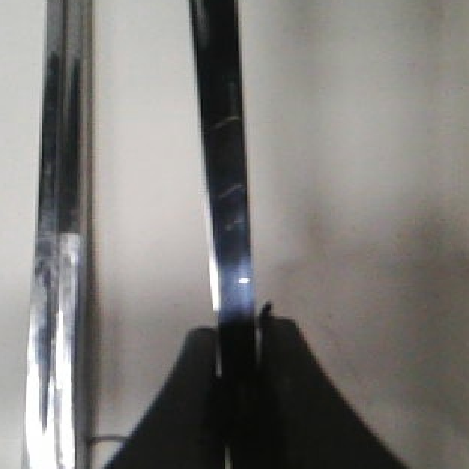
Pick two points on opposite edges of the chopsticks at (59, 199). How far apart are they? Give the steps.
True size ≈ 1.1 cm
Endpoints: (37, 198), (91, 201)
Size in the image = √((91 − 37)² + (201 − 198)²) = 54 px
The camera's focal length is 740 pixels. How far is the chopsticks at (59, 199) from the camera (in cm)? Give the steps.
Distance = focal length × true size / size in the image = 740 × 1.1 / 54 = 15.1 cm
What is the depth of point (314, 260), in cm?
14.6
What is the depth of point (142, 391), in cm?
15.0
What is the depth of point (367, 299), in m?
0.144
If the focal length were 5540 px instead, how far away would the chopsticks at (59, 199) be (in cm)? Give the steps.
Distance = focal length × true size / size in the image = 5540 × 1.1 / 54 = 112.9 cm
